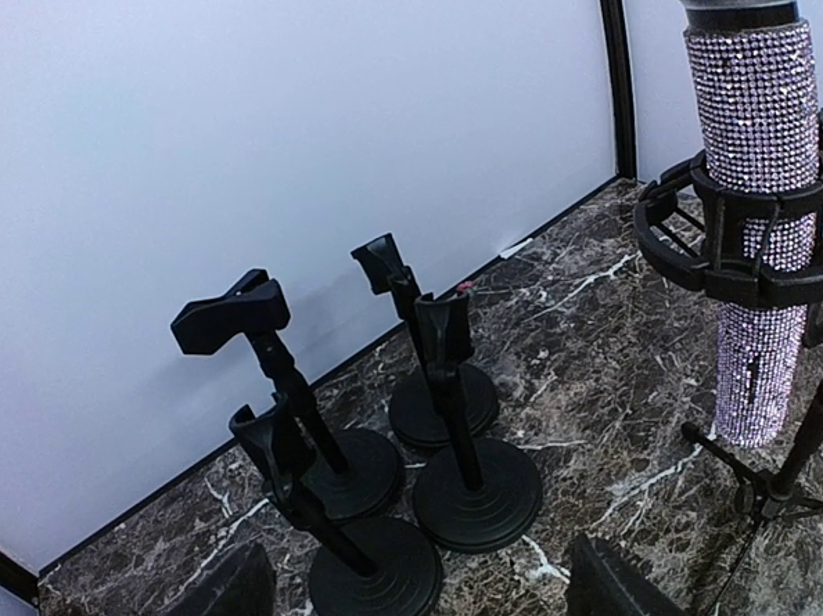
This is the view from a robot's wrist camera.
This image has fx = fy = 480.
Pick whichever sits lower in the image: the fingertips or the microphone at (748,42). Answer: the fingertips
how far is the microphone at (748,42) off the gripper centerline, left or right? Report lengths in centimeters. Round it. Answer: 9 centimeters to the right
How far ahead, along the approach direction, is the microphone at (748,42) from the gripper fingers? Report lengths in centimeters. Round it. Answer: 6 centimeters
